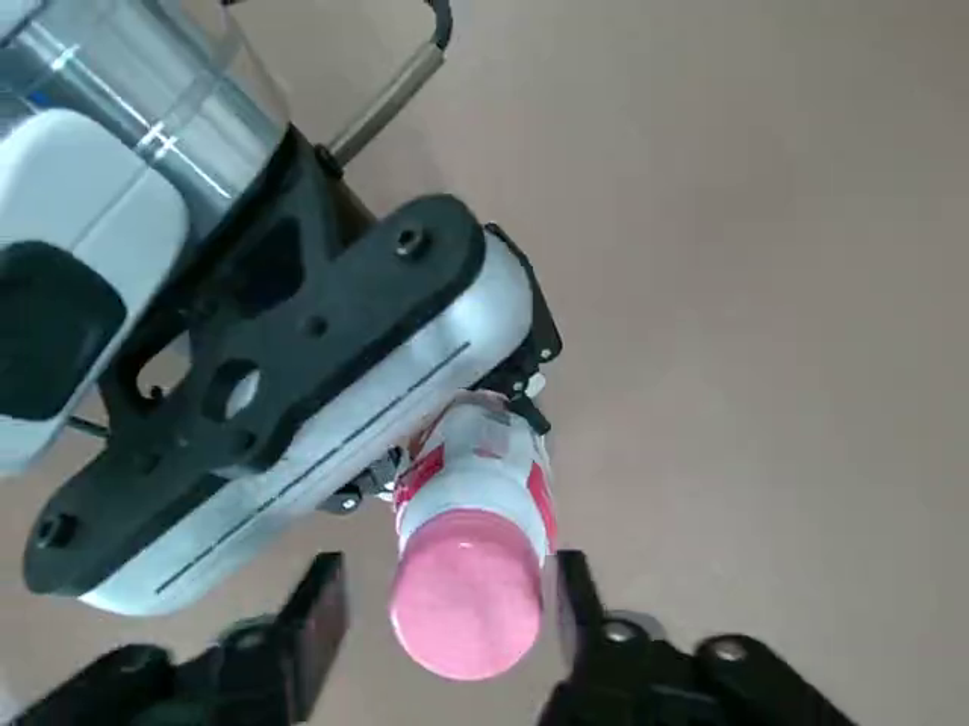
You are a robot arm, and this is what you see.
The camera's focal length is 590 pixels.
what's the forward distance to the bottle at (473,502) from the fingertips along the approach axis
1.2 centimetres forward.
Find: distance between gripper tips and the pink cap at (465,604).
Around 1.3 centimetres, I'd say.
